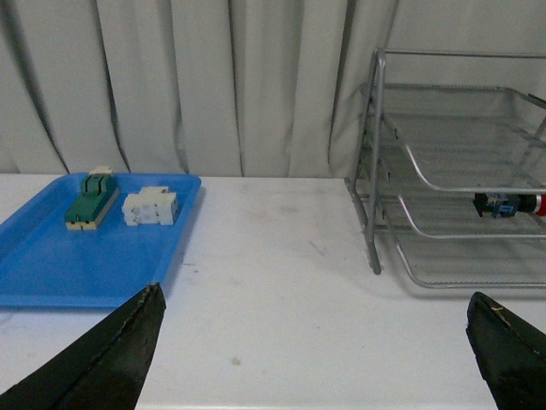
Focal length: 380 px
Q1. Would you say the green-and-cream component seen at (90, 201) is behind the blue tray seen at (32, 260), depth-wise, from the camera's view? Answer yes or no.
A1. Yes

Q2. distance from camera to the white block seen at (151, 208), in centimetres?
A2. 59.3 cm

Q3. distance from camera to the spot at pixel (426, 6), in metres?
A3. 0.572 m

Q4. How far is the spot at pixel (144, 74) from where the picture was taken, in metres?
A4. 0.634 m

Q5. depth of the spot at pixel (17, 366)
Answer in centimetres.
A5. 37.8 cm

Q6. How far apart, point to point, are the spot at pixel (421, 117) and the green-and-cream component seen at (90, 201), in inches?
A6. 22.8 in

